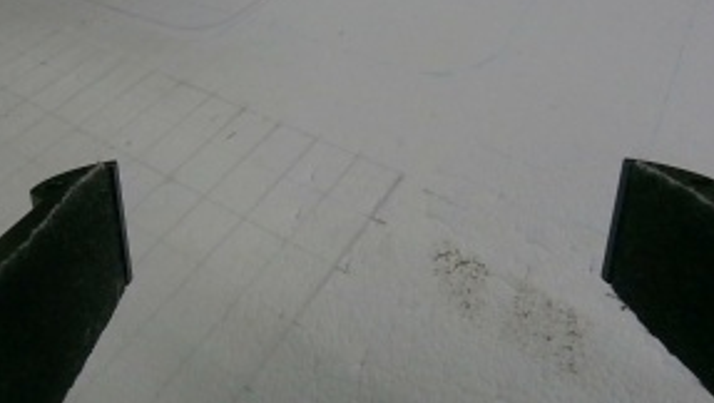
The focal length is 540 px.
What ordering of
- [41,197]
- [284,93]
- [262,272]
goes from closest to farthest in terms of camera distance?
[41,197] → [262,272] → [284,93]

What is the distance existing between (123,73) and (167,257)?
118 millimetres

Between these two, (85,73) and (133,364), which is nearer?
(133,364)

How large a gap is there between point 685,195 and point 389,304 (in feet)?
0.335

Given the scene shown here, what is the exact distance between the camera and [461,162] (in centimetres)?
21.2

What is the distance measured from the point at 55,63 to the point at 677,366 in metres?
0.286

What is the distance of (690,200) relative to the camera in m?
0.083

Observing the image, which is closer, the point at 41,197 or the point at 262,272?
the point at 41,197

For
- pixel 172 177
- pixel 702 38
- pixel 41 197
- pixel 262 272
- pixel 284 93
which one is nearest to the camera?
pixel 41 197

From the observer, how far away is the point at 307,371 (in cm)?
15.8

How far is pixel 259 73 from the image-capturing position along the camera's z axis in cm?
25.0

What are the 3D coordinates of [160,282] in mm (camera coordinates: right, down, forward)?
(-66, 27, 177)

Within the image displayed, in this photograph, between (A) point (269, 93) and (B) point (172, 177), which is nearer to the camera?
(B) point (172, 177)

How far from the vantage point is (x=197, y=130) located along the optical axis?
0.225 metres

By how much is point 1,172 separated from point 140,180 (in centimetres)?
6.1

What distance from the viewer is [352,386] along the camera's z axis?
156 mm

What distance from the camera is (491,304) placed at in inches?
6.82

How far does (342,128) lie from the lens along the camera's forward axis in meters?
0.225

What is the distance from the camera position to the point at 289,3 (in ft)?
0.955

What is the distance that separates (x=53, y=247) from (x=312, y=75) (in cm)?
19.1

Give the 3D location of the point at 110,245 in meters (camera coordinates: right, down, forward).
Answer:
(-0.042, 0.007, 0.089)

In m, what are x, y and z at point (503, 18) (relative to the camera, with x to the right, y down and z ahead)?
(0.074, -0.093, 0.276)

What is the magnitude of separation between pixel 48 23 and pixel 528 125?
0.855 ft
